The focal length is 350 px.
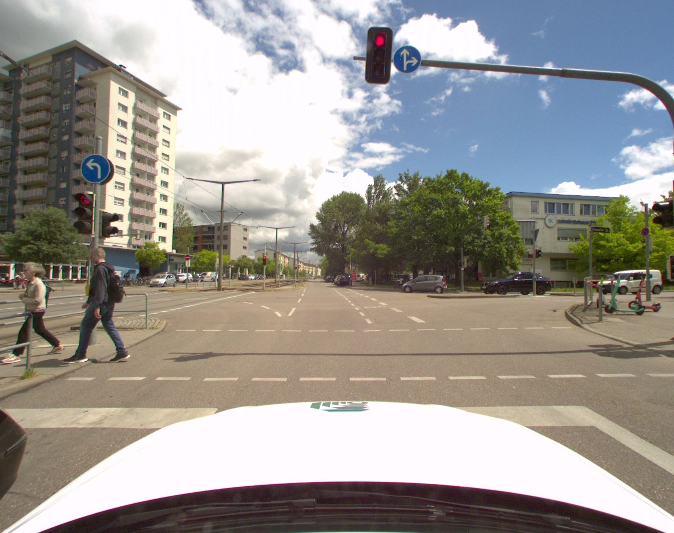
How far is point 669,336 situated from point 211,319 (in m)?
11.6

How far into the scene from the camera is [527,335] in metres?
8.02

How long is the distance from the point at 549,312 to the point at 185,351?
1144 centimetres

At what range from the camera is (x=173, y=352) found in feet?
21.9

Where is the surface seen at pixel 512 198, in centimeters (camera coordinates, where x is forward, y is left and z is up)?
(4013, -1987, 758)

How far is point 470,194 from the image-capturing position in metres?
34.8

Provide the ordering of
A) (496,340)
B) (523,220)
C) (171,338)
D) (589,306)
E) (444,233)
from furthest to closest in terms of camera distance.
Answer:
(523,220) > (444,233) > (589,306) > (171,338) > (496,340)

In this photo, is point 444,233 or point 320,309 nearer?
point 320,309

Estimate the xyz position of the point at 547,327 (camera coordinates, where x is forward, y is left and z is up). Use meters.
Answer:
(9.04, -5.37, -1.54)

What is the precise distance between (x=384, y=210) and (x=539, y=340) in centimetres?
4118

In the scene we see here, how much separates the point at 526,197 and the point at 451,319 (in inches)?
1394

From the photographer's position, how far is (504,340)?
24.6ft

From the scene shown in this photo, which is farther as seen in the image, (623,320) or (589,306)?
(589,306)

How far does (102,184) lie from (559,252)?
150ft

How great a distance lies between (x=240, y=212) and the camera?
31.3 meters

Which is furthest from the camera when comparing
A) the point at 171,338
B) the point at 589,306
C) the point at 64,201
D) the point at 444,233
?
the point at 64,201

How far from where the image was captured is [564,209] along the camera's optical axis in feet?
134

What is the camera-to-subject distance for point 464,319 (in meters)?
10.8

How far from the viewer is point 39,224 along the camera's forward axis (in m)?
40.3

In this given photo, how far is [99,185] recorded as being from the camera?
726cm

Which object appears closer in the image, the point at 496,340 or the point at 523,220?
the point at 496,340

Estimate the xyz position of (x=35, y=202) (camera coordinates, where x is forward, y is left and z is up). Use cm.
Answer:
(6437, 5531, 1151)

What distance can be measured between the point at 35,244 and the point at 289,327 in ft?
147
